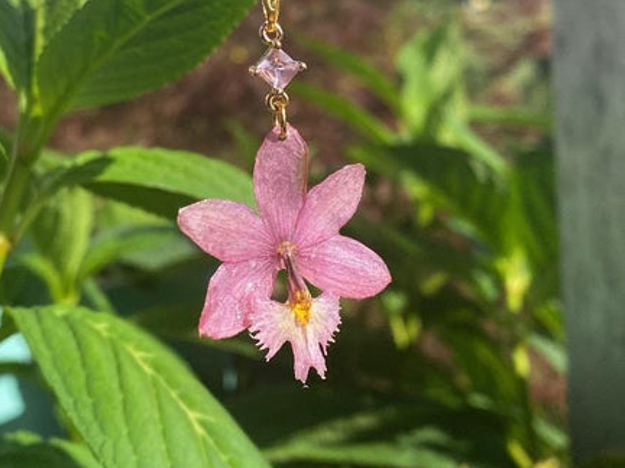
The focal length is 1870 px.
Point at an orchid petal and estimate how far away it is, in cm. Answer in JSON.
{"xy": [281, 182], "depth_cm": 24.4}
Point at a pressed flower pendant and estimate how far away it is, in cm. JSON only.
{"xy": [285, 246], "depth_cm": 24.6}
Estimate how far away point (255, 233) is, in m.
0.243
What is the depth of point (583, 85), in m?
0.388
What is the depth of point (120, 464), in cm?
26.2
